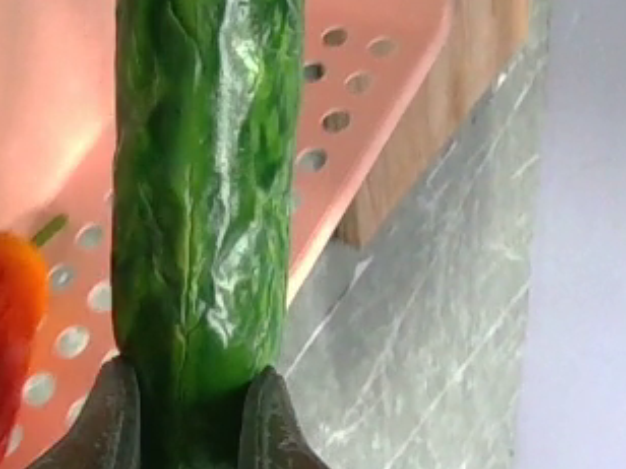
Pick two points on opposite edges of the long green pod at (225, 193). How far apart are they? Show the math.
Real size ≈ 2.7 cm
Edges: (115, 190), (294, 196)
Apparent size = √((294 - 115)² + (196 - 190)²) = 179 px
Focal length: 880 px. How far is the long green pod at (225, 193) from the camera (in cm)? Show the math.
Depth = focal length · real size / apparent size = 880 · 2.7 / 179 = 13.3 cm
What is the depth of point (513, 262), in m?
0.742
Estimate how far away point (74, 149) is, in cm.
25.7
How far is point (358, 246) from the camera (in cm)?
43.3
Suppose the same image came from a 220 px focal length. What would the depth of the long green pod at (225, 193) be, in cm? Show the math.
Depth = focal length · real size / apparent size = 220 · 2.7 / 179 = 3.3 cm
